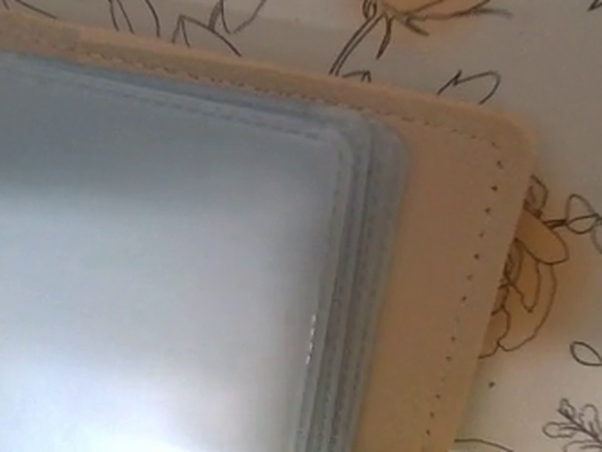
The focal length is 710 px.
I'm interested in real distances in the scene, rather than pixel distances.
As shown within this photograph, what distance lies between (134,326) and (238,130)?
33 millimetres

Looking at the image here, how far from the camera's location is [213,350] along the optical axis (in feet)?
0.323

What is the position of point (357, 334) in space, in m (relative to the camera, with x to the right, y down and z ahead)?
(0.008, 0.015, 0.094)

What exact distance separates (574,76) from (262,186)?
0.040 metres

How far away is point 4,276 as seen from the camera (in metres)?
0.105

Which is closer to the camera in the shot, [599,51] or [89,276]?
[599,51]

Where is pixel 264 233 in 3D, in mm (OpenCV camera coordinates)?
(-5, 1, 92)

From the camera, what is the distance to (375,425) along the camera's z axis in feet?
0.324

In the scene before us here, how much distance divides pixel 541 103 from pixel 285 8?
33 millimetres

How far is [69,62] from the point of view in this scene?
0.097m

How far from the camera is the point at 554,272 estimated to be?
0.089m

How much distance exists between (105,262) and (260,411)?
0.030 metres

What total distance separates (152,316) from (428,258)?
0.039 metres

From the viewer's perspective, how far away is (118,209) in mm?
96

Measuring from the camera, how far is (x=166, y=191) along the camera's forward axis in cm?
9.4

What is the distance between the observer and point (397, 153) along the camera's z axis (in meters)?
0.087

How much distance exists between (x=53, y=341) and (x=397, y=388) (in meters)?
0.051

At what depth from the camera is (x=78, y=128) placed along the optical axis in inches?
3.74

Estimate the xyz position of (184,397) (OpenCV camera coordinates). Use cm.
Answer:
(-1.7, 2.5, 10.2)

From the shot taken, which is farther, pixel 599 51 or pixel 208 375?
pixel 208 375
